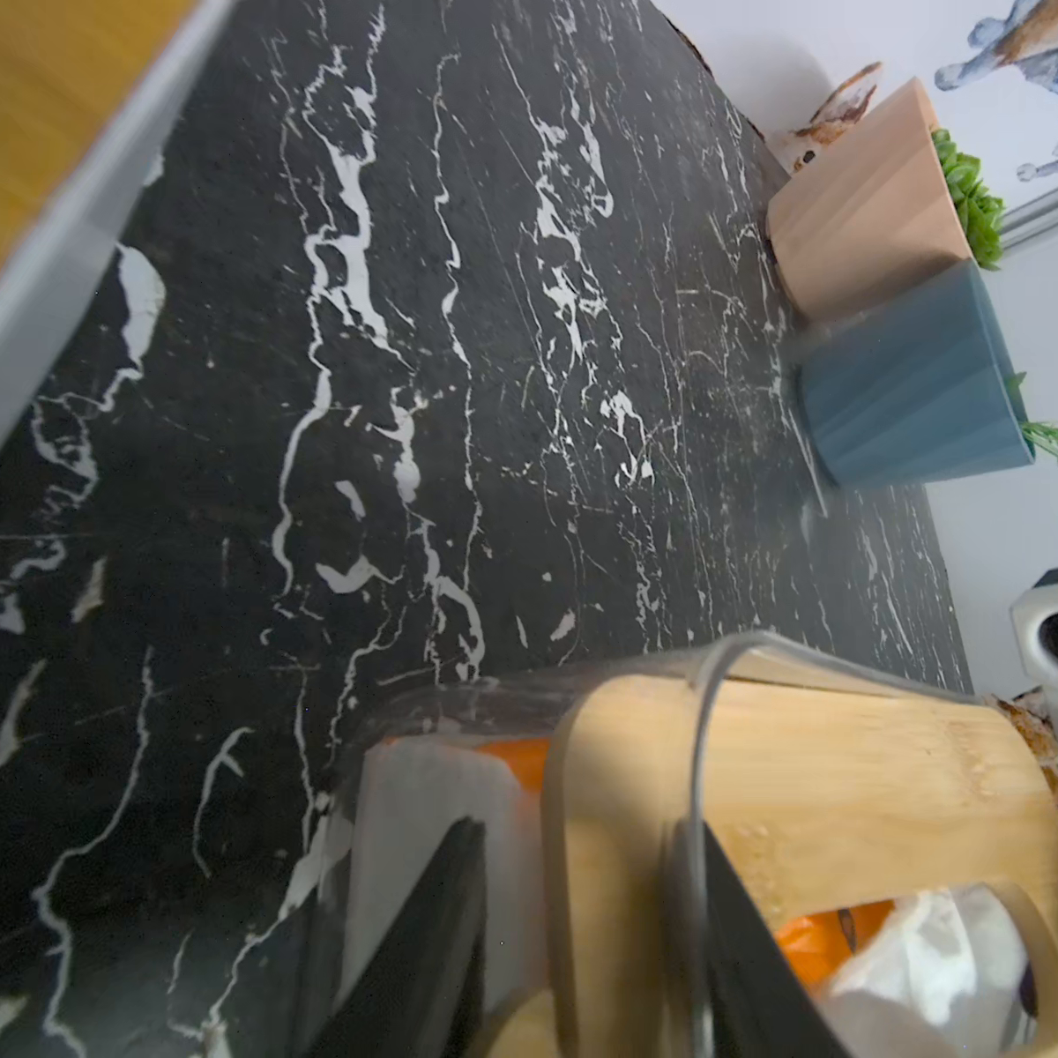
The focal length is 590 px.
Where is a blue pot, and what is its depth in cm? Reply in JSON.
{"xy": [911, 402], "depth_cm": 38.1}
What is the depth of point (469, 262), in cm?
21.9
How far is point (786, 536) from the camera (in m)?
0.371
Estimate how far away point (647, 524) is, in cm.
26.5
